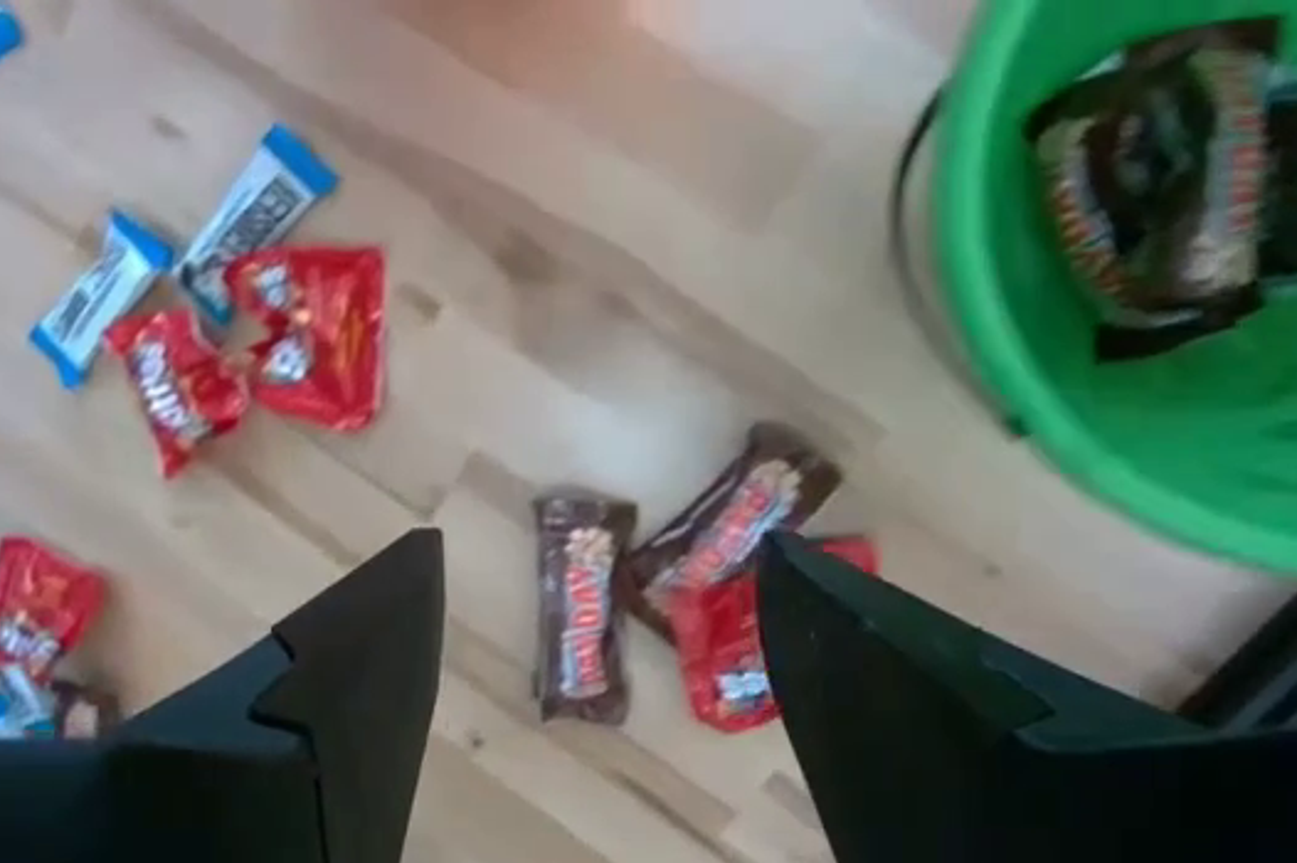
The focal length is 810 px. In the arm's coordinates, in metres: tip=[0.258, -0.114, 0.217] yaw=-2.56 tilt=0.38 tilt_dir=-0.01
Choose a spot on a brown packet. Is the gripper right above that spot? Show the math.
Brown packet: pixel (583, 521)
Going straight down, the gripper lands at: (748, 408)
Error right in the image ≈ -0.061 m
Error up in the image ≈ -0.046 m
Image right, in the arm's axes = (cos(yaw), sin(yaw)) = (cos(-2.56), sin(-2.56)) = (-0.836, -0.549)
Image up, in the arm's axes = (-sin(yaw), cos(yaw)) = (0.549, -0.836)
Move = error right × image right + error up × image up = -0.061 × (-0.836, -0.549) + (-0.046) × (0.549, -0.836) = (0.026, 0.072) m
New position = tip + move = (0.258, -0.114) + (0.026, 0.072) = (0.284, -0.042) m
Length of the move = √(0.026² + 0.072²) = 0.077 m
Lined up (within 0.02 m)? 0.077 ≥ 0.02, so no
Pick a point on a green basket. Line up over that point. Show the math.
Green basket: pixel (1192, 432)
Going straight down, the gripper lands at: (748, 408)
Error right in the image ≈ 0.122 m
Error up in the image ≈ 0.006 m (as if seen from straight overhead; perspective puts the point's pixel below the landing spot)
Image right, in the arm's axes = (cos(yaw), sin(yaw)) = (cos(-2.56), sin(-2.56)) = (-0.836, -0.549)
Image up, in the arm's axes = (-sin(yaw), cos(yaw)) = (0.549, -0.836)
Move = error right × image right + error up × image up = 0.122 × (-0.836, -0.549) + 0.006 × (0.549, -0.836) = (-0.099, -0.072) m
New position = tip + move = (0.258, -0.114) + (-0.099, -0.072) = (0.159, -0.186) m
Length of the move = √((-0.099)² + (-0.072)²) = 0.122 m
Lined up before the move (within 0.02 m)? 0.122 ≥ 0.02, so no
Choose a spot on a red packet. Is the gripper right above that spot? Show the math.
Red packet: pixel (188, 380)
Going straight down, the gripper lands at: (748, 408)
Error right in the image ≈ -0.242 m
Error up in the image ≈ 0.006 m
Image right, in the arm's axes = (cos(yaw), sin(yaw)) = (cos(-2.56), sin(-2.56)) = (-0.836, -0.549)
Image up, in the arm's axes = (-sin(yaw), cos(yaw)) = (0.549, -0.836)
Move = error right × image right + error up × image up = -0.242 × (-0.836, -0.549) + 0.006 × (0.549, -0.836) = (0.206, 0.128) m
New position = tip + move = (0.258, -0.114) + (0.206, 0.128) = (0.464, 0.014) m
Length of the move = √(0.206² + 0.128²) = 0.243 m
Lined up (within 0.02 m)? 0.243 ≥ 0.02, so no
